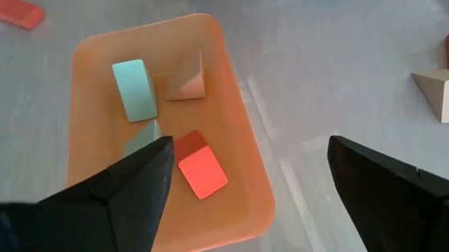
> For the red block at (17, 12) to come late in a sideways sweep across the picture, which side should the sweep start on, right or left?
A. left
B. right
B.
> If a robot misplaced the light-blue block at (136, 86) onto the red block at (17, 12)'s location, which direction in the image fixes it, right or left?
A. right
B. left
A.
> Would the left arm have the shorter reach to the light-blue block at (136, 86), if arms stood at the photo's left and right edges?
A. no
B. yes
B.
